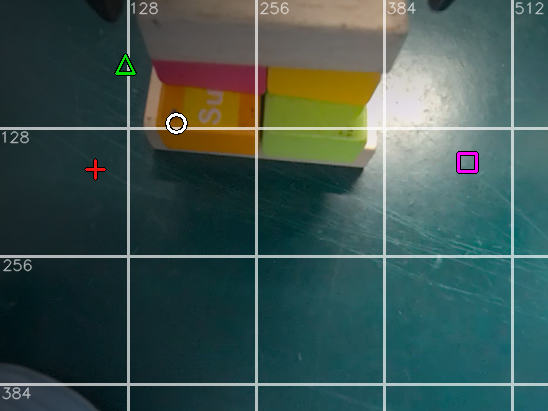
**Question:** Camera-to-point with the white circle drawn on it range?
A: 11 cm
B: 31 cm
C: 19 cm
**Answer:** A

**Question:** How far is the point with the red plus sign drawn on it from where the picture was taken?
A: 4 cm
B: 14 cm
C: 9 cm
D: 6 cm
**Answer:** B

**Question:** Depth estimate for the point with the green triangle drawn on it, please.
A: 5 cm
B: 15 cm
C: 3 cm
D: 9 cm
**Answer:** B

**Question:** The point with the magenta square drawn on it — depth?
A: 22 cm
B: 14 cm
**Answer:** B

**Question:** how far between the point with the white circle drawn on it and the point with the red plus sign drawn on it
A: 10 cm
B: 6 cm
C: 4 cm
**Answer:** C

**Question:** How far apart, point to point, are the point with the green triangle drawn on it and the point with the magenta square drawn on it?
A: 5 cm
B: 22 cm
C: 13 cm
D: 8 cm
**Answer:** C

